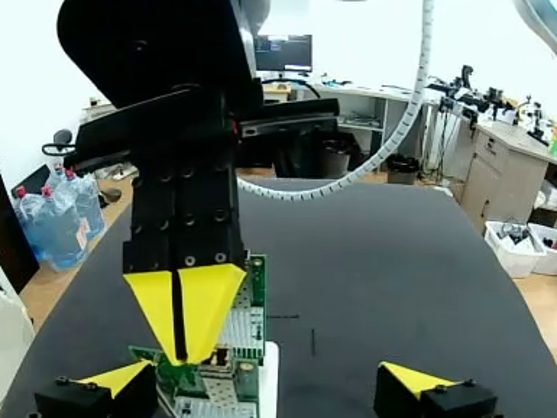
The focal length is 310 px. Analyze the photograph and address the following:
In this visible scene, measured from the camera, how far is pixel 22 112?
5.031ft

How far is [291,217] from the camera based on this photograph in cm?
52.1

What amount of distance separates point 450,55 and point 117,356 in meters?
3.189

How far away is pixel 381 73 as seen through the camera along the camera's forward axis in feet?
8.296

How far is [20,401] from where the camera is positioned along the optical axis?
7.50 inches

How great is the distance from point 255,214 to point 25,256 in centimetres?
170.7

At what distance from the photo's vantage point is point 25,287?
1.315 m

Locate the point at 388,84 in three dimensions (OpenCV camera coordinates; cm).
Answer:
(102.3, -119.4, 256.8)

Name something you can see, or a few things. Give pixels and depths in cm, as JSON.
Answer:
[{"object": "cards", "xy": [220, 399], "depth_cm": 14.5}]

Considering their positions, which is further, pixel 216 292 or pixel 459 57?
pixel 459 57

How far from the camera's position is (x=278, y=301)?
13.95 inches

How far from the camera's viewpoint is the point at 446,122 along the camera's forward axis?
210.9cm

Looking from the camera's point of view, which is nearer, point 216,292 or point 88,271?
point 216,292

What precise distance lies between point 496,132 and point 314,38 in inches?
67.28

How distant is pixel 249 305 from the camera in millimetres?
209

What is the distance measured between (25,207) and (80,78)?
4.625 feet

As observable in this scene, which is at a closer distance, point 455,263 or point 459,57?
point 455,263

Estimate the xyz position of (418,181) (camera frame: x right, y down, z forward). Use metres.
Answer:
(1.212, -0.270, 2.447)
